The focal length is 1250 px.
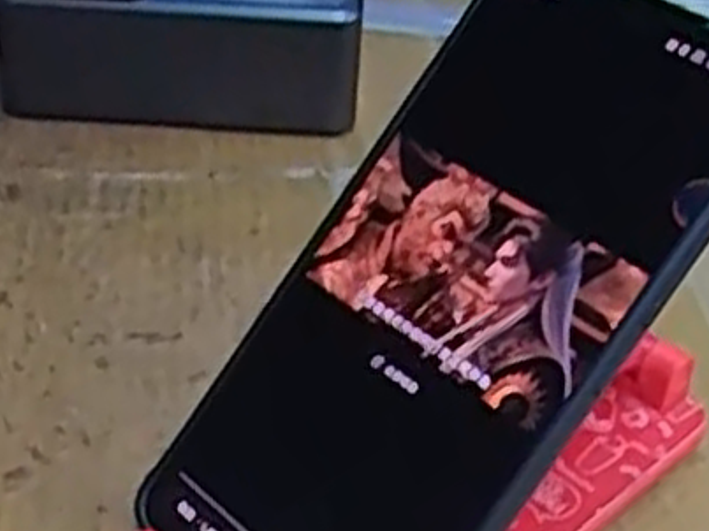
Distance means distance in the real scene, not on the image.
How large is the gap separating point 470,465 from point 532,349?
0.089 feet

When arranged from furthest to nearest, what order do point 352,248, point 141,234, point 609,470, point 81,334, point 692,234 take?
point 141,234 > point 81,334 > point 609,470 > point 352,248 > point 692,234

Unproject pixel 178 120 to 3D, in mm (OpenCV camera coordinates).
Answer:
(-63, -52, 447)

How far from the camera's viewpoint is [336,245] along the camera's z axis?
28.9 centimetres

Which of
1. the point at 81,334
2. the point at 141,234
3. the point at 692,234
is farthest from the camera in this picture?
the point at 141,234

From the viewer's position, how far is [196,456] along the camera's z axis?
0.29 m

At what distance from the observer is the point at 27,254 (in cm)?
39.3

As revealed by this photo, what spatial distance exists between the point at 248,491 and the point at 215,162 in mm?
179

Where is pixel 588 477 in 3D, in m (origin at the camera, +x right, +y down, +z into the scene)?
(0.059, 0.053, 0.317)

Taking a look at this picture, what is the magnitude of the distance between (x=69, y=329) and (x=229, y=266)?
0.183 ft

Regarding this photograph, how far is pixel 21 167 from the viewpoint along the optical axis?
426mm

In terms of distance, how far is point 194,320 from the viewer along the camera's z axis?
372mm

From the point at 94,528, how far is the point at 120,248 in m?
0.11

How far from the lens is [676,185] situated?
259mm

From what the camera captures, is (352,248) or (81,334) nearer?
(352,248)

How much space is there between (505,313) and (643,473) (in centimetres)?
7.9

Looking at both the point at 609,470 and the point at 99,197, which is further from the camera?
the point at 99,197

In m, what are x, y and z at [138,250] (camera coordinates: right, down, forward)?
(-0.069, -0.005, 0.395)

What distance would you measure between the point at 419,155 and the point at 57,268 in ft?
0.50

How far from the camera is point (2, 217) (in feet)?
1.34

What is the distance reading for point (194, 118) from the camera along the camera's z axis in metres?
0.45

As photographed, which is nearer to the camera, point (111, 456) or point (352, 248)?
point (352, 248)

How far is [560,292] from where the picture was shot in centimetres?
26.2
